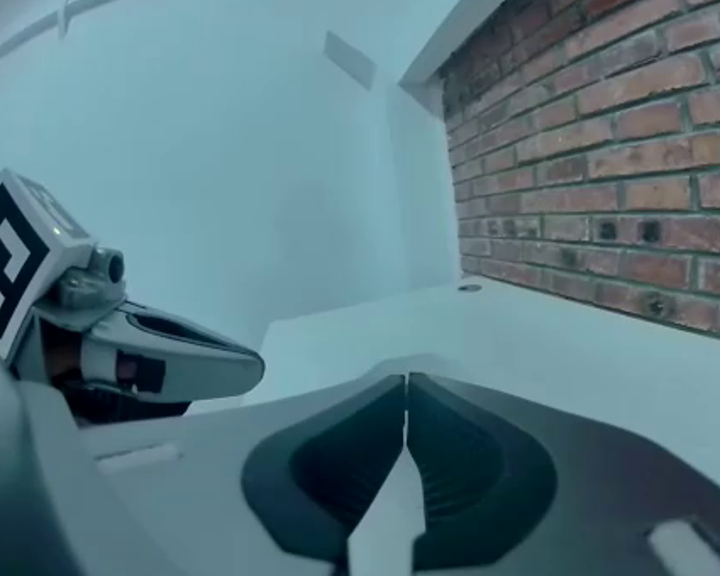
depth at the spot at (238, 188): 75.8cm
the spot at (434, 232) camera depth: 76.3cm
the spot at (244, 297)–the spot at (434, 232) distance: 64.3cm
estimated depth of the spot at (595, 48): 19.6cm
